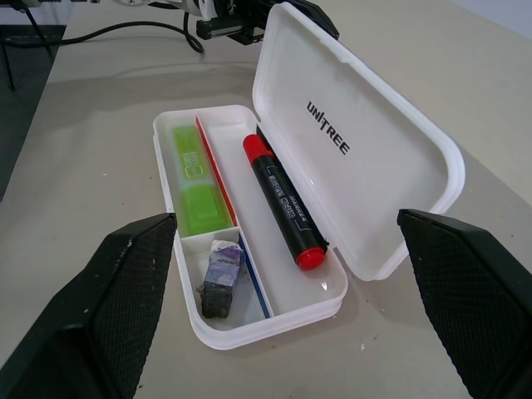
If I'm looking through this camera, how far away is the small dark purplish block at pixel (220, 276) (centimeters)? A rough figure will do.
Depth: 18 cm.
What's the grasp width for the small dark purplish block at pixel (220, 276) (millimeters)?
The small dark purplish block at pixel (220, 276): about 17 mm.
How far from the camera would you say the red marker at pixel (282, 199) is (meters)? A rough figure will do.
I'd say 0.22 m.
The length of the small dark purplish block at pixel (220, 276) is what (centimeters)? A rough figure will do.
4 cm end to end.
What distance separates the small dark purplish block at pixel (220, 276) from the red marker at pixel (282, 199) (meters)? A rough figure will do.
roughly 0.07 m
